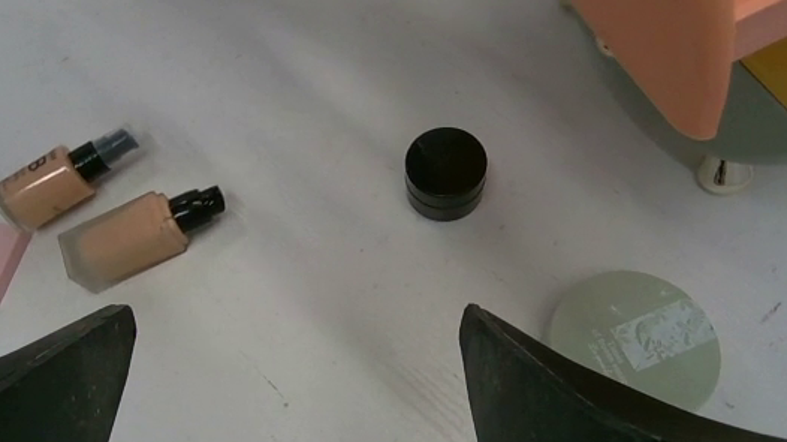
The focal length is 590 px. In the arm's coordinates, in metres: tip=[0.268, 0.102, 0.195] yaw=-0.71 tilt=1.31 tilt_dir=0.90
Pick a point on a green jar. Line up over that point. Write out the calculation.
Green jar: at (635, 337)
Going straight down, the gripper lands at: (357, 425)
Offset right in the picture ≈ 0.136 m
Offset up in the picture ≈ 0.034 m
Picture right, in the arm's axes = (cos(yaw), sin(yaw)) = (cos(-0.71), sin(-0.71)) = (0.758, -0.652)
Picture up, in the arm's axes = (-sin(yaw), cos(yaw)) = (0.652, 0.758)
Move = offset right × picture right + offset up × picture up = 0.136 × (0.758, -0.652) + 0.034 × (0.652, 0.758) = (0.125, -0.063) m
Goal = tip + move = (0.268, 0.102) + (0.125, -0.063) = (0.393, 0.039) m
Length of the move = √(0.125² + (-0.063)²) = 0.140 m
Lined up to begin with (within 0.02 m)? 0.140 ≥ 0.02, so no
